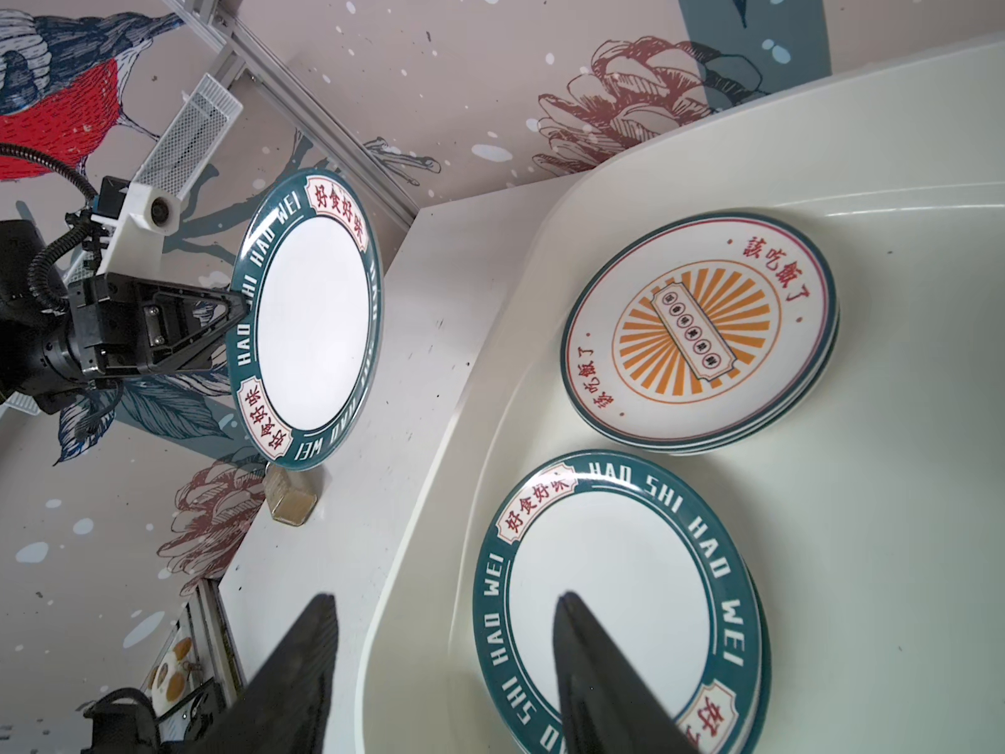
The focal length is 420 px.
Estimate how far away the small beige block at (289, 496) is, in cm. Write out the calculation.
True span ≈ 7.6 cm
Edge pixels: (263, 489), (314, 504)
Span in pixels = √((314 − 263)² + (504 − 489)²) = 53 px
Depth = focal length × true span / span in pixels = 420 × 7.6 / 53 = 60.2 cm
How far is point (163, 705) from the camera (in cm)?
56.0
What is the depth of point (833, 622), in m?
0.212
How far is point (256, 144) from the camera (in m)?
0.684
